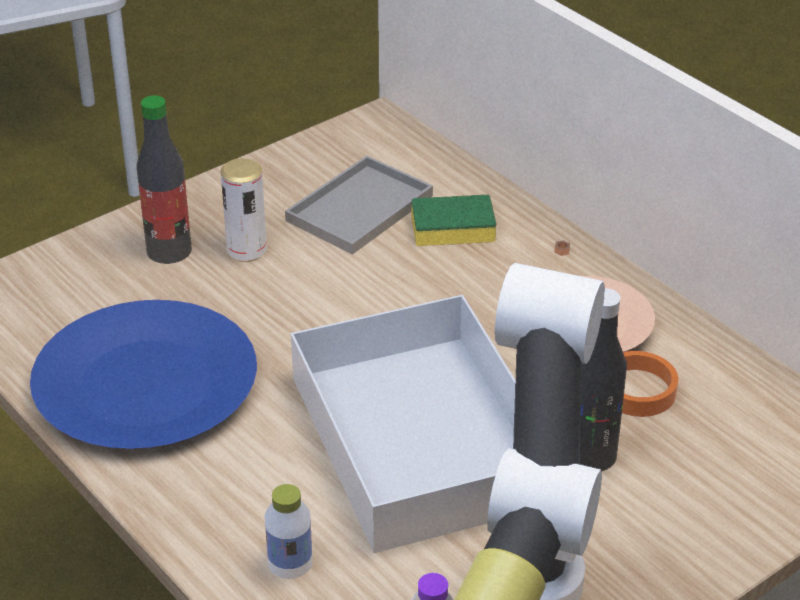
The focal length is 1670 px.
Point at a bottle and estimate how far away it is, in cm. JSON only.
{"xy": [162, 188], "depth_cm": 212.7}
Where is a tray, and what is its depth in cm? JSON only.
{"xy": [358, 204], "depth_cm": 230.1}
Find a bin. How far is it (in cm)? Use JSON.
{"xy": [409, 416], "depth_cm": 196.7}
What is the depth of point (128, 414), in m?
1.97
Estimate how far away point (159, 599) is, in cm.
262.5
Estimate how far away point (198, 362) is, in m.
2.04
